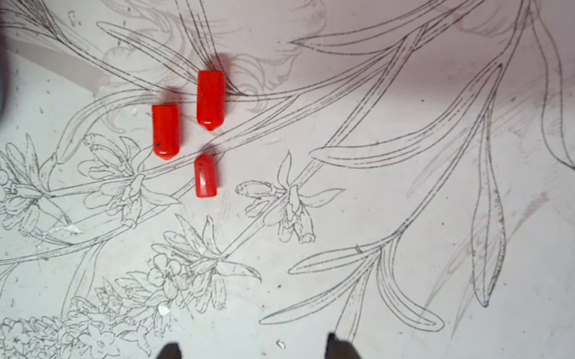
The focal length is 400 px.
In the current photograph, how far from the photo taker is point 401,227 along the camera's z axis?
0.18 meters

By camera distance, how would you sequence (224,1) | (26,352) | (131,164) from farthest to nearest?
(26,352)
(131,164)
(224,1)

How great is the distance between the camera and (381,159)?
0.567 feet

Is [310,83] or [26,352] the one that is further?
[26,352]

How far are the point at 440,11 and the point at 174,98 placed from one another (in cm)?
11.4

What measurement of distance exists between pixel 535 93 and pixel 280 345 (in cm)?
15.2

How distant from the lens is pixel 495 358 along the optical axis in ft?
0.64

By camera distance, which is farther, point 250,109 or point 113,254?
point 113,254

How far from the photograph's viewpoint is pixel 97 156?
0.609 feet

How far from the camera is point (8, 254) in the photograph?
207 millimetres

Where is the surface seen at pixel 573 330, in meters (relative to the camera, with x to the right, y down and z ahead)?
(0.120, 0.058, 0.188)

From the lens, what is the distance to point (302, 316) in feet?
0.65

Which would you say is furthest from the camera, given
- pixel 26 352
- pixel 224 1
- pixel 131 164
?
pixel 26 352

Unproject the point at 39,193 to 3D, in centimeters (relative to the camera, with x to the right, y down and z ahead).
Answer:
(-12.5, 0.6, 19.5)

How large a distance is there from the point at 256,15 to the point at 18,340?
8.29 inches

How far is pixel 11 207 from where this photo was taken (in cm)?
19.9

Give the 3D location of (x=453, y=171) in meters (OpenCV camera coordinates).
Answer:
(0.067, -0.004, 0.171)

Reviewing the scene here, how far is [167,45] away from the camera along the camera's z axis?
167 mm

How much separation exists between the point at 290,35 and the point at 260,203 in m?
0.07

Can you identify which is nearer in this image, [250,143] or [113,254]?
[250,143]

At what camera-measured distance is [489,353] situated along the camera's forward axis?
0.20 metres

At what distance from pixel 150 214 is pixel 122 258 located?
2.8 centimetres

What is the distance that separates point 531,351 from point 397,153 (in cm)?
10.2
